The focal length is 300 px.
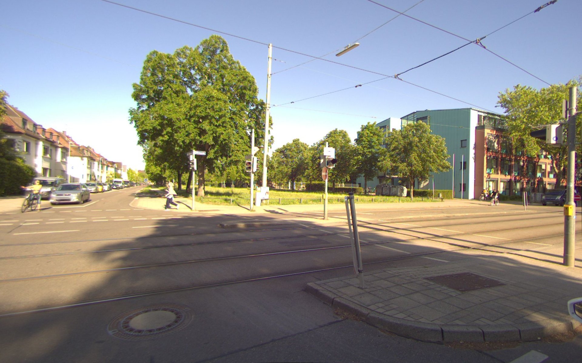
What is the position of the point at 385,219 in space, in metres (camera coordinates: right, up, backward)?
(4.00, -1.51, -12.96)

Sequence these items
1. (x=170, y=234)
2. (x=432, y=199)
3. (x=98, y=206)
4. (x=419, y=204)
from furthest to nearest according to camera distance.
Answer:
(x=432, y=199) > (x=419, y=204) > (x=98, y=206) > (x=170, y=234)

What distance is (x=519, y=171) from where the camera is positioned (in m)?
49.8

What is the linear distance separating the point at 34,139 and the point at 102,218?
4021cm

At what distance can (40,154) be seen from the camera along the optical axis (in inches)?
1616

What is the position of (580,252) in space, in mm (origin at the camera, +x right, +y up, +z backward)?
(6815, -1561, -7079)

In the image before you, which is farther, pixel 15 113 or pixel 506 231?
pixel 15 113

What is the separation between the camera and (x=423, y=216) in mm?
14926

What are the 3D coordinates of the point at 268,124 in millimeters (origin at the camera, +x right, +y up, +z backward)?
(-2023, 4643, -24223)

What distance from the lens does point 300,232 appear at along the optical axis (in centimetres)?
911

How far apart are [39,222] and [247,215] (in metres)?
7.66

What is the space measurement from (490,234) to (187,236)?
9452mm

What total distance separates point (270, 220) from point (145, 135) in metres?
15.4

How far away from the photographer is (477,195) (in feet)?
147

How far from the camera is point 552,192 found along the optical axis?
115 ft

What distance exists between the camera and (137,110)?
23123 millimetres

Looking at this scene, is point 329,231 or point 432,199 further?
point 432,199

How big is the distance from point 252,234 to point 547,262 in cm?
681

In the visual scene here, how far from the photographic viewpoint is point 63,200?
2009 cm

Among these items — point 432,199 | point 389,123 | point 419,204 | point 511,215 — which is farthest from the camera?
point 389,123

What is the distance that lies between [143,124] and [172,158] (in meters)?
14.7

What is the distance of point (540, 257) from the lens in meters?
6.34

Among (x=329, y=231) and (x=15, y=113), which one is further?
(x=15, y=113)
